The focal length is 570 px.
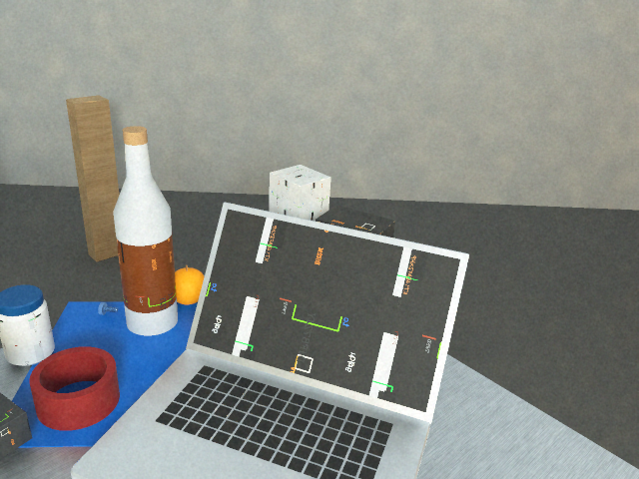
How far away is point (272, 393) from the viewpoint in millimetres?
726

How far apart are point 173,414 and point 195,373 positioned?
0.076 meters

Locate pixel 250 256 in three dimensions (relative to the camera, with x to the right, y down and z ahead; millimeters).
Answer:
(-97, 24, 792)

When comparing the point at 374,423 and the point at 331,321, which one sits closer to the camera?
the point at 374,423

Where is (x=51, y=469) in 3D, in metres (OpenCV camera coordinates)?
(-0.293, 0.252, 0.622)

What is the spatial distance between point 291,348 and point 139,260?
9.50 inches

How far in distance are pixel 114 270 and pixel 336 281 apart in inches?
86.96

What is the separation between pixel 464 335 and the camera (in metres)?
2.409

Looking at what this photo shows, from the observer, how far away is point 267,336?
769mm

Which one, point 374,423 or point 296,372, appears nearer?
point 374,423

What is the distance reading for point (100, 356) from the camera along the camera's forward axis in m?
0.720

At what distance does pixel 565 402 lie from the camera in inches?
81.69

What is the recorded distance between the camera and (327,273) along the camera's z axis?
2.488 feet

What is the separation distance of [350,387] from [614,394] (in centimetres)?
180.1

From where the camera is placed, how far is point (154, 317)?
82.8 cm

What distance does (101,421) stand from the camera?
0.686 m

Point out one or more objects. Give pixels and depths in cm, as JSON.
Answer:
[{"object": "bottle", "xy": [145, 243], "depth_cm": 77.2}, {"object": "laptop", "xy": [297, 360], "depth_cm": 75.4}, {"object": "jar", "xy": [25, 325], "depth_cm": 73.4}]

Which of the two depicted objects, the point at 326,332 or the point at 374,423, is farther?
the point at 326,332
